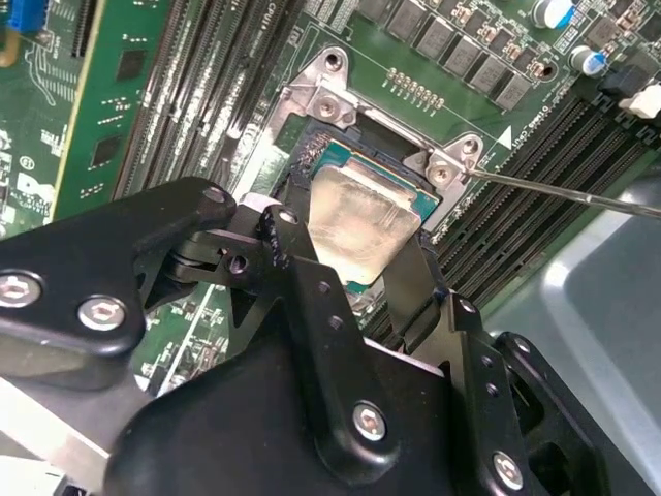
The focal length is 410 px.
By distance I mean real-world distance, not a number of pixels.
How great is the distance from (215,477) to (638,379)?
13.5cm

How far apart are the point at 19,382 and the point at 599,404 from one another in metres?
0.155

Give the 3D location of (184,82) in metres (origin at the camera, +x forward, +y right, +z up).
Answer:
(0.133, -0.047, 0.053)

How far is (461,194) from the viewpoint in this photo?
6.05 inches

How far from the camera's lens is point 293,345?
7.6 centimetres

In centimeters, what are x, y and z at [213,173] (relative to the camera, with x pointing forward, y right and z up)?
(15.1, -4.3, 2.7)

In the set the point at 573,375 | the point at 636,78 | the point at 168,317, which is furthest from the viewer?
the point at 168,317

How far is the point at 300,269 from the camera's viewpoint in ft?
0.293

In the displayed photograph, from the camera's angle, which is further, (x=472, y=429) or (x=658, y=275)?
(x=658, y=275)

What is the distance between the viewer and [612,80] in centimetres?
11.9

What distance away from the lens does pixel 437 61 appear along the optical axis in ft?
0.420

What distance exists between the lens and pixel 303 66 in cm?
13.1

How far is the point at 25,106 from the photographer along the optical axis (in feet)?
0.459

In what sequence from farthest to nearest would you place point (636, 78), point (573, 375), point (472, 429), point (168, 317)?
point (168, 317), point (573, 375), point (636, 78), point (472, 429)

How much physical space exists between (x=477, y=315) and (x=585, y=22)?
0.094 meters

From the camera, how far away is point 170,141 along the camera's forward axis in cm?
14.3

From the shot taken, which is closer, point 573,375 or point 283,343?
point 283,343

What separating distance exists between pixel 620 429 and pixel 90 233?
153mm

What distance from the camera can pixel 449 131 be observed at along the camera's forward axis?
0.465 ft

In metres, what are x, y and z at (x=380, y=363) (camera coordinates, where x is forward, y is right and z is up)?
(0.085, 0.011, -0.024)

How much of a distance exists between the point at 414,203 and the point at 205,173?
77 mm

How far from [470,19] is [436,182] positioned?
0.170ft

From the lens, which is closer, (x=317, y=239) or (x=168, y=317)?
(x=317, y=239)
